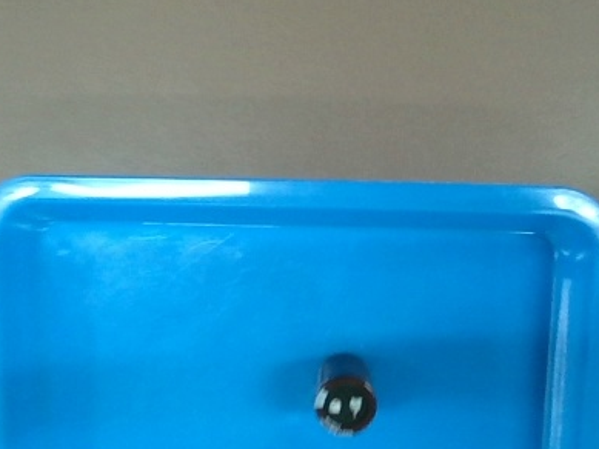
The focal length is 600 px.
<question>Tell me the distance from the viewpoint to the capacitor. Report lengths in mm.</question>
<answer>About 283 mm</answer>
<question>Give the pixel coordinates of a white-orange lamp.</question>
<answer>Not in view</answer>
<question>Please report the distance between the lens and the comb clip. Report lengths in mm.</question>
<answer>Not visible</answer>
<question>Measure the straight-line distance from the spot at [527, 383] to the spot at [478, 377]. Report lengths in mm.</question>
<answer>About 28 mm</answer>
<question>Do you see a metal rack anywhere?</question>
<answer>No</answer>
